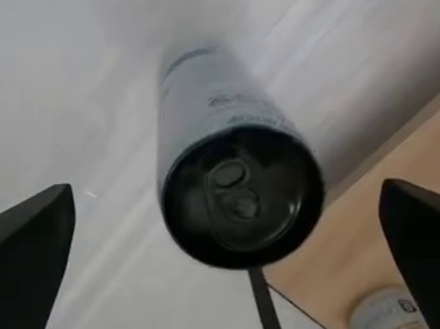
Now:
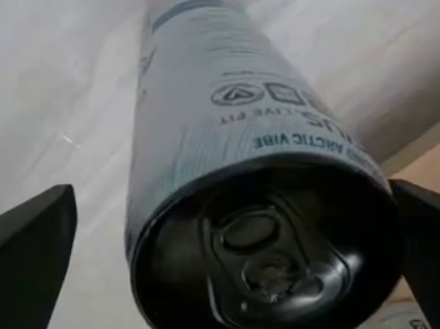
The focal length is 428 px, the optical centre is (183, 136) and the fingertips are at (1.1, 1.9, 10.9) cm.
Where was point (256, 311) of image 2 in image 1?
[239, 231]
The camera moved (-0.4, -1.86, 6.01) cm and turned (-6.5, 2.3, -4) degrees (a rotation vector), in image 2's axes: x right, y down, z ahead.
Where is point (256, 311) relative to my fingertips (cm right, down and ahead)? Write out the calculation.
Same point in image 1: (239, 231)
Lens distortion: small
Corrected for the turn = (239, 231) rotated by (6.5, -2.3, 4) degrees = (216, 184)
Shift in y = 184 - 311 = -127 px
Pixels from centre = 184 - 136 = 48 px
Depth = (focal length * move down - pixels from centre * move ahead) / shift = (428 * (-1.86) - 48 * 6.01) / (-127) = (-796.08 - 288.48) / (-127) = -1084.56 / (-127) = 8.5 cm
Right of the camera = (x - centre x) * depth / focal length = (256 - 183) * 8.5 / 428 = 1.4 cm
Down from the camera = (y - centre y) * depth / focal length = (311 - 136) * 8.5 / 428 = 3.5 cm
From the fingertips = (right, down, depth) - fingertips = (1.4, 3.5, 8.5) - (1.1, 1.9, 10.9) = (0.3, 1.6, -2.4) cm
Would the fingertips close on that exact spot? maybe
